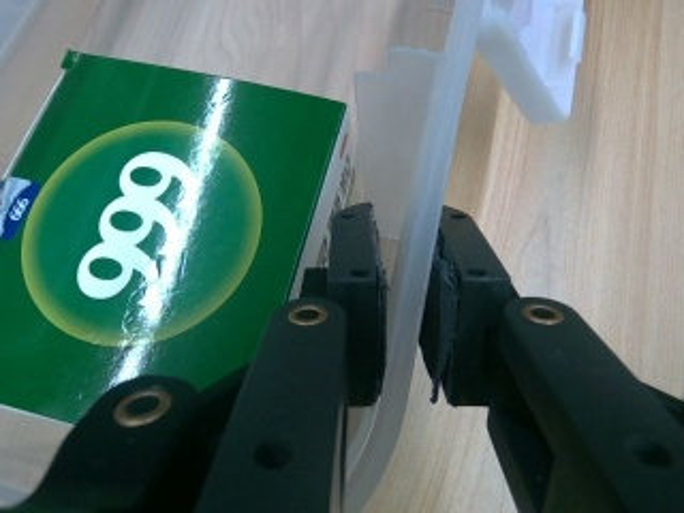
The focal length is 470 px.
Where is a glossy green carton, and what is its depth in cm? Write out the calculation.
Position in the image: (152, 229)
Edge pixels: (57, 417), (231, 79)
Span in the image = sqrt((231 - 57)**2 + (417 - 79)**2) = 380 px
Actual span ~ 7.8 cm
Depth = focal length * actual span / span in the image = 470 * 7.8 / 380 = 9.6 cm
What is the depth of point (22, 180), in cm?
9.6
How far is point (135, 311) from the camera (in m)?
0.098
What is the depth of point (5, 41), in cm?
22.3
